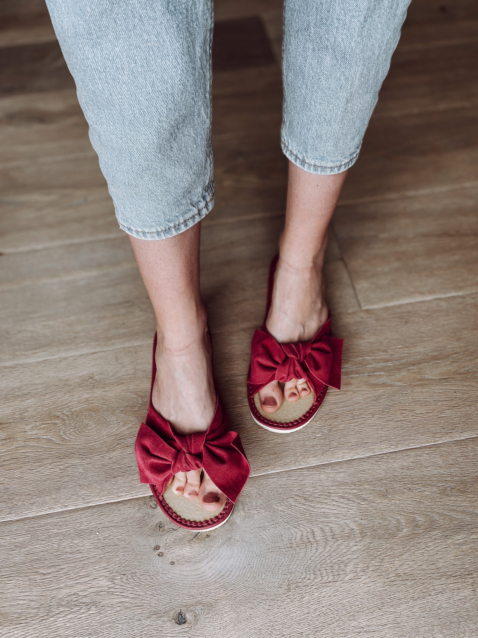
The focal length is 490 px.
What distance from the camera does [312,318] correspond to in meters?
0.85

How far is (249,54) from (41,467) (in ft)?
4.10

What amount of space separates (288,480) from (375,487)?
0.42 feet

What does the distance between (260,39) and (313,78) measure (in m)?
1.05

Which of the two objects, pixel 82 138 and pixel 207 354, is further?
pixel 82 138

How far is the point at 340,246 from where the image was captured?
1.02 m

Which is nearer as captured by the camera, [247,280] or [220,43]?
[247,280]

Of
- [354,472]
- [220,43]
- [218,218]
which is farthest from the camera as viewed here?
[220,43]

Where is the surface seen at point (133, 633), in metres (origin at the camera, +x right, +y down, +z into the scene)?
(-0.13, 0.40, 0.63)

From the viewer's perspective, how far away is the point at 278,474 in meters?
0.75

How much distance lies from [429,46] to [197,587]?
151cm

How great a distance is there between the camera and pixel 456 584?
654 mm

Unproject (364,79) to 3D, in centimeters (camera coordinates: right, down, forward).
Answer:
(15, -28, 58)

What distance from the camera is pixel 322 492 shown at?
0.73 m

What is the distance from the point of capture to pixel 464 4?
5.09 ft

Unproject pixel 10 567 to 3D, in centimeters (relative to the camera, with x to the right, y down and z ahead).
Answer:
(-31, 34, 68)

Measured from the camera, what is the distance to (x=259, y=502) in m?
0.72

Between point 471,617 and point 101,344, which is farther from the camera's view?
point 101,344

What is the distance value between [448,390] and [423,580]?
1.00 feet

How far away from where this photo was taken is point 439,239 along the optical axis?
3.35 ft

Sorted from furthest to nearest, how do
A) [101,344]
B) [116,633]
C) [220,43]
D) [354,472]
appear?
[220,43], [101,344], [354,472], [116,633]

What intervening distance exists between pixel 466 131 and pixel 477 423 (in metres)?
0.78

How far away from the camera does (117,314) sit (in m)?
0.94
